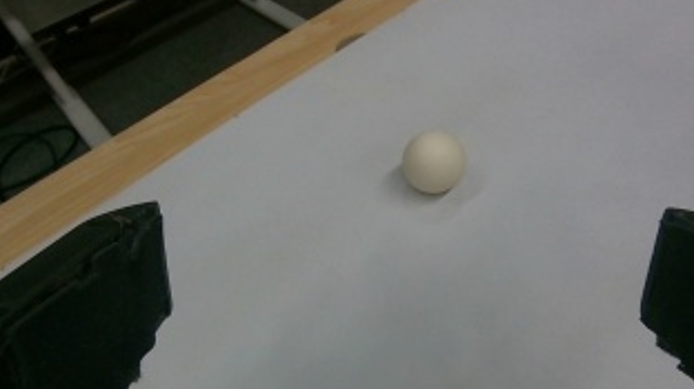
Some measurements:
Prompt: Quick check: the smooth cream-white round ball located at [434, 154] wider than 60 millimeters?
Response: nope

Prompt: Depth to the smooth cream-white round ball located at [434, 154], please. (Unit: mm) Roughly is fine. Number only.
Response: 296

